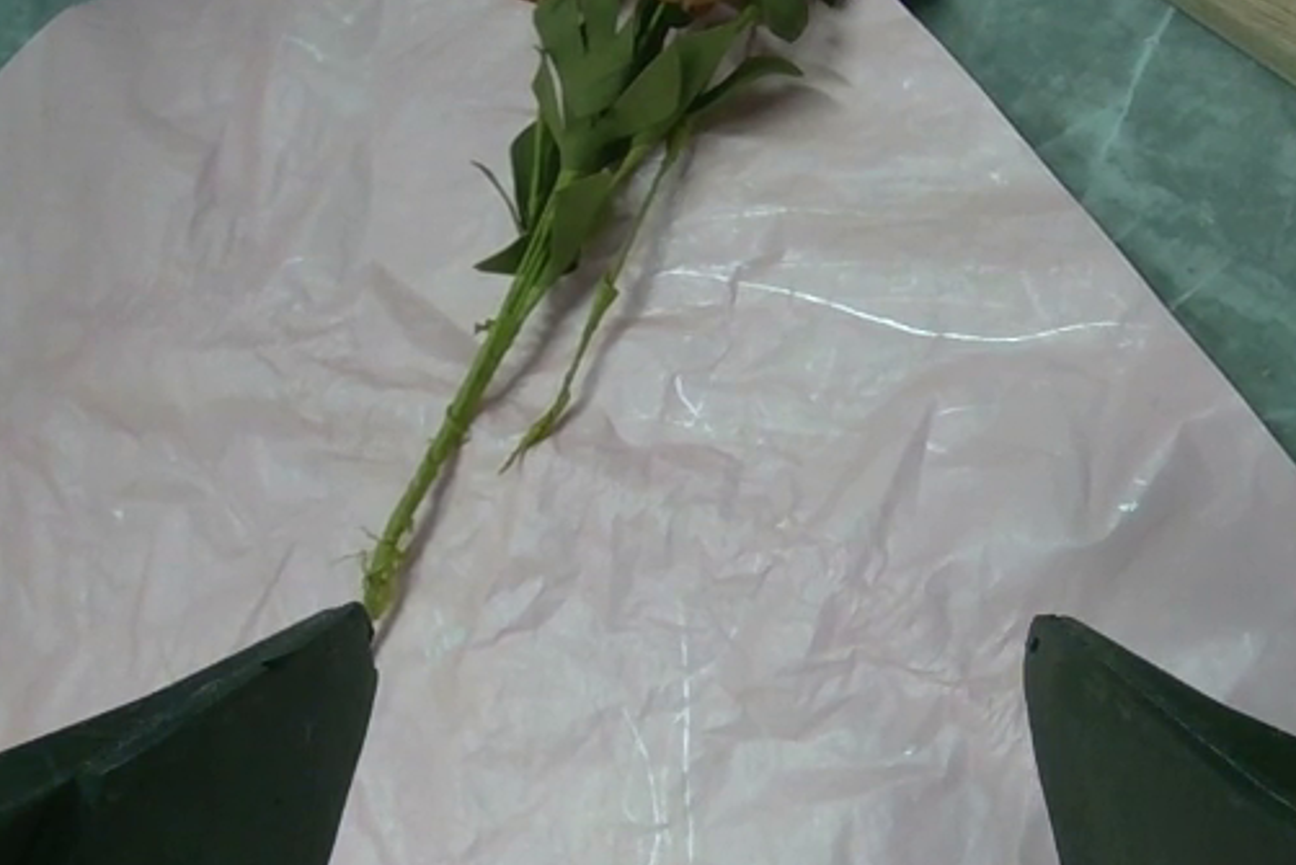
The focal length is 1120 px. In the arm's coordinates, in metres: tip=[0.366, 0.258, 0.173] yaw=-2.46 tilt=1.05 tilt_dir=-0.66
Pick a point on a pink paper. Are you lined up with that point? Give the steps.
Pink paper: pixel (34, 468)
Where the gripper would land if it went straight down: (927, 642)
Offset right in the picture ~ -0.327 m
Offset up in the picture ~ 0.062 m
Picture right, in the arm's axes = (cos(yaw), sin(yaw)) = (cos(-2.46), sin(-2.46)) = (-0.777, -0.630)
Picture up, in the arm's axes = (-sin(yaw), cos(yaw)) = (0.630, -0.777)
Move = offset right * picture right + offset up * picture up = -0.327 * (-0.777, -0.630) + 0.062 * (0.630, -0.777) = (0.293, 0.158) m
New position = tip + move = (0.366, 0.258) + (0.293, 0.158) = (0.659, 0.416) m
Length of the move = sqrt(0.293**2 + 0.158**2) = 0.333 m
Lined up (within 0.02 m)? 0.333 >= 0.02, so no
